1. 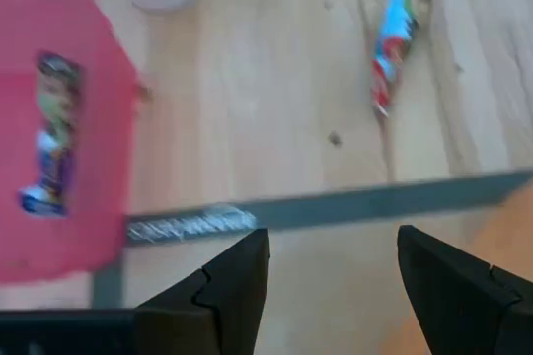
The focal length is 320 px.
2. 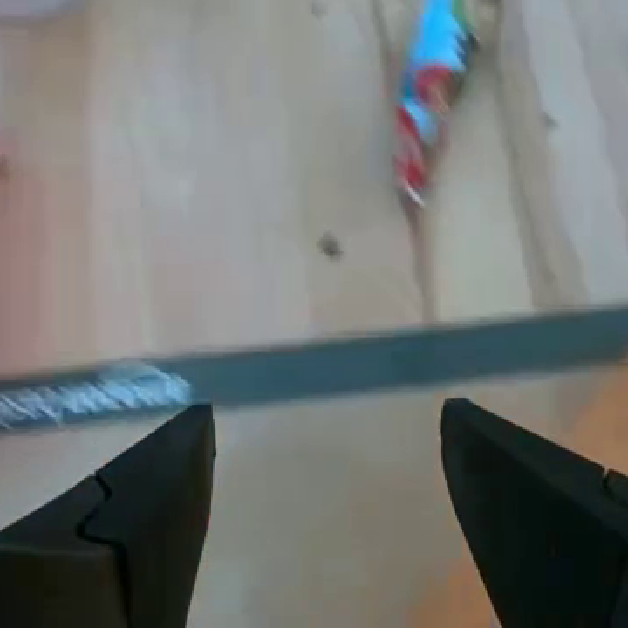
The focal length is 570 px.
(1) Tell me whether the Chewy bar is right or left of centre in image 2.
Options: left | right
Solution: right
